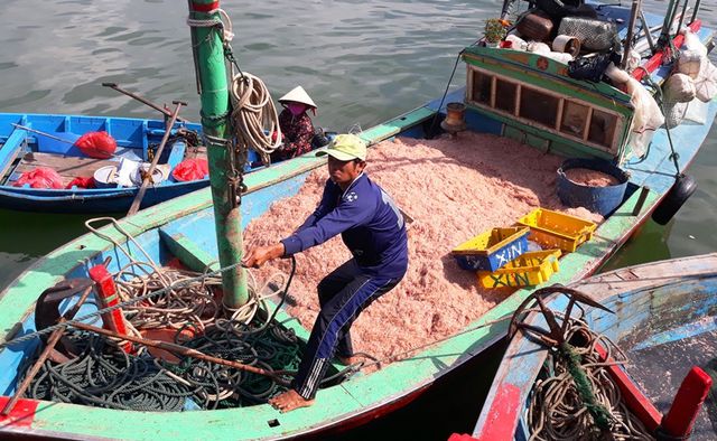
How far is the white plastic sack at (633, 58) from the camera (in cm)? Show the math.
Edges: (631, 49), (631, 71)
Physical size ≈ 22.7 cm
Size in pixels = 71 - 49 = 22 px
Focal length ≈ 620 px
Distance from the camera = focal length · physical size / size in pixels = 620 · 22.7 / 22 = 639.7 cm
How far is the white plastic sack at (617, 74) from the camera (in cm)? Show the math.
Edges: (606, 68), (627, 82)
Physical size ≈ 24.8 cm
Size in pixels = √((627 - 606)² + (82 - 68)²) = 25 px
Distance from the camera = focal length · physical size / size in pixels = 620 · 24.8 / 25 = 615.0 cm
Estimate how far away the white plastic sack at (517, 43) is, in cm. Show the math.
Edges: (505, 38), (526, 49)
Physical size ≈ 26.8 cm
Size in pixels = √((526 - 505)² + (49 - 38)²) = 24 px
Distance from the camera = focal length · physical size / size in pixels = 620 · 26.8 / 24 = 692.3 cm
